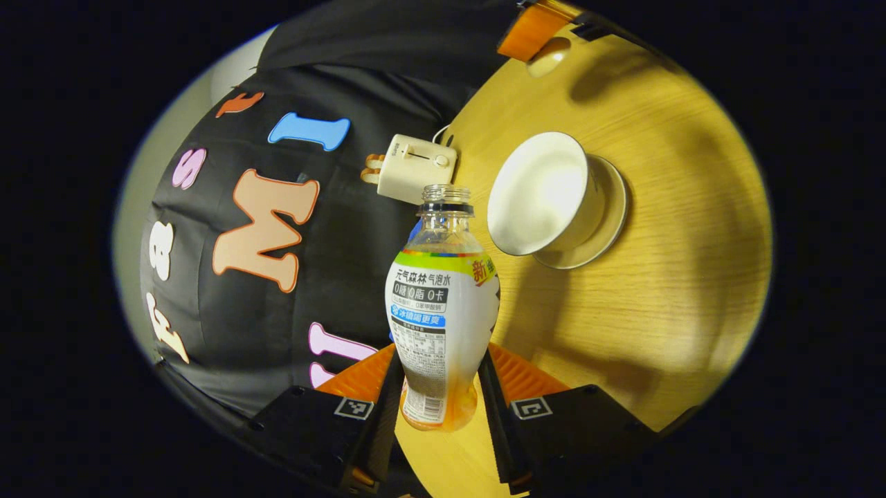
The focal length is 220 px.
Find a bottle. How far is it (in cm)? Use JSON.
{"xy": [441, 286], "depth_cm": 8.5}
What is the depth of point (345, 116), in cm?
58.5
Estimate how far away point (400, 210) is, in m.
0.648
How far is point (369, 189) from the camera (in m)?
0.616
